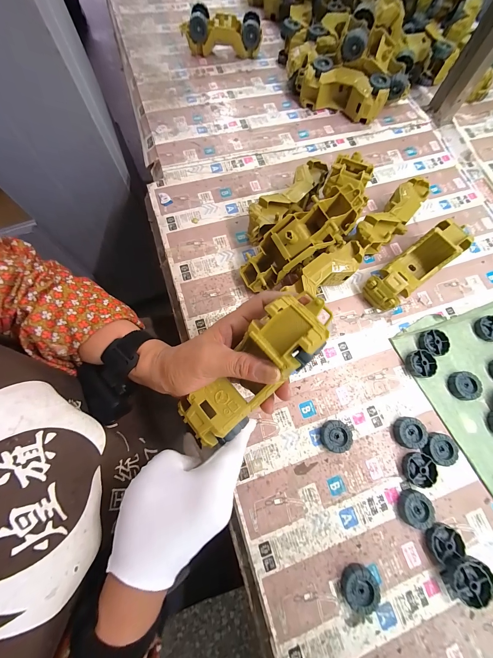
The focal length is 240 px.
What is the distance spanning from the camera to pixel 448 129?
502 millimetres

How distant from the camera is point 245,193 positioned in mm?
437

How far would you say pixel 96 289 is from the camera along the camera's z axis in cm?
28.4

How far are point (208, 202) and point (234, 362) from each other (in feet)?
1.10

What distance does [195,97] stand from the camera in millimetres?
520

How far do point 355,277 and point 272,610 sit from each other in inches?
17.29

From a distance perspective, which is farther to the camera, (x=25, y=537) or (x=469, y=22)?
(x=469, y=22)

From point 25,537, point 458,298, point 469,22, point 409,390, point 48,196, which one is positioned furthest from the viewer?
point 469,22

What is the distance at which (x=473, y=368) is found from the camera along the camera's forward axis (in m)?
0.36

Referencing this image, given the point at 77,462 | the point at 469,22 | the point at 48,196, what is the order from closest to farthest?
1. the point at 77,462
2. the point at 48,196
3. the point at 469,22

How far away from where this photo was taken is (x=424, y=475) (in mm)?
307

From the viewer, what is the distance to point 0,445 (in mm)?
161

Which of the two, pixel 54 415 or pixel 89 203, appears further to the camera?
pixel 89 203

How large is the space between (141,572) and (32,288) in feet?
0.89

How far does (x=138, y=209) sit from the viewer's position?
60.4 centimetres

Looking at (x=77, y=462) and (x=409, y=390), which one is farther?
(x=409, y=390)

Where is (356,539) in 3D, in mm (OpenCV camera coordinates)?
(131, 251, 291)

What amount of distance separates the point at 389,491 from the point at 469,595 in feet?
0.36

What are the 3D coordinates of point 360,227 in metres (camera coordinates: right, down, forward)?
(0.170, -0.151, 0.364)

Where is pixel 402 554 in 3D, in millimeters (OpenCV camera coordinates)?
(184, 266, 288)

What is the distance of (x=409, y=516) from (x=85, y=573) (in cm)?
33.4

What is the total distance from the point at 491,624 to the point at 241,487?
311 mm

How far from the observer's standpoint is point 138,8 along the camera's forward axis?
0.66 meters
